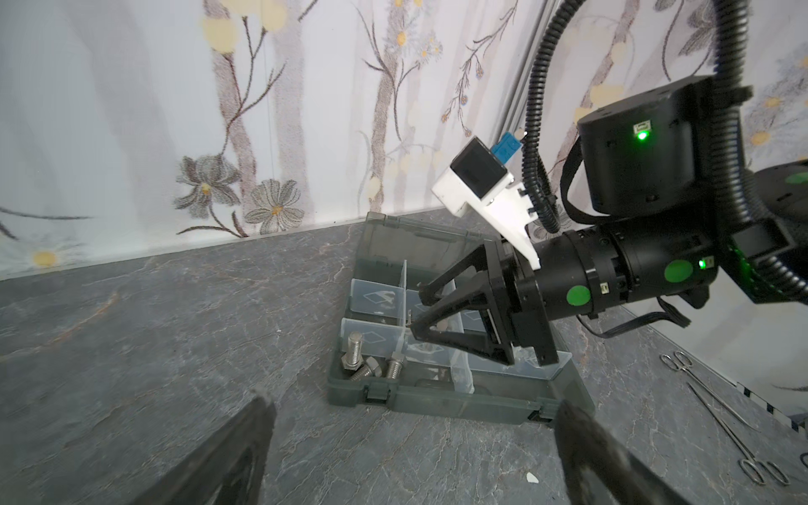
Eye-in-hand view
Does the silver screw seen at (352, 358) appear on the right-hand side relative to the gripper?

no

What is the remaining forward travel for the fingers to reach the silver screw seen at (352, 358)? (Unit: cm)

16.3 centimetres

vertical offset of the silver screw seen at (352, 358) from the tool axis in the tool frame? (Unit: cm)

down: 15.2 centimetres

